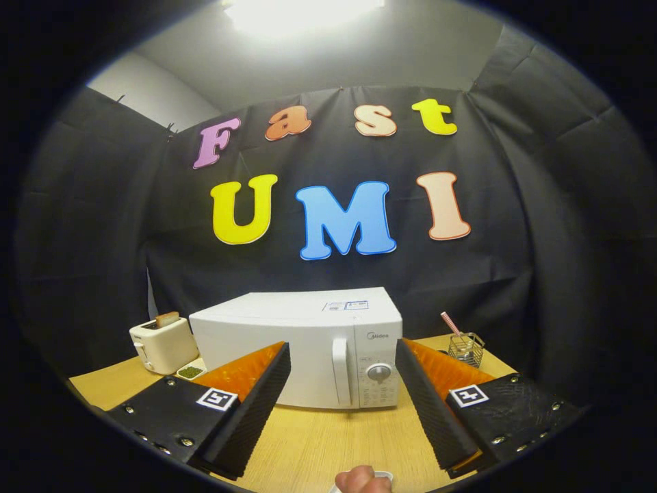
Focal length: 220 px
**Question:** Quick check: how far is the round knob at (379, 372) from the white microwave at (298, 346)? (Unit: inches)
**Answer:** 5 inches

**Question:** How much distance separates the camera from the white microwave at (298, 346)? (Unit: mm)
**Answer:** 314 millimeters

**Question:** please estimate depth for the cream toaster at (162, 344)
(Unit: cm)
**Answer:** 43 centimeters

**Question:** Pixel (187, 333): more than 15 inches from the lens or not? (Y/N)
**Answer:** Y

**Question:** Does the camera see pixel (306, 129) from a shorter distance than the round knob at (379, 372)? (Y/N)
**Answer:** N

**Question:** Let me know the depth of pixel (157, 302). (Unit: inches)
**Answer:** 33 inches

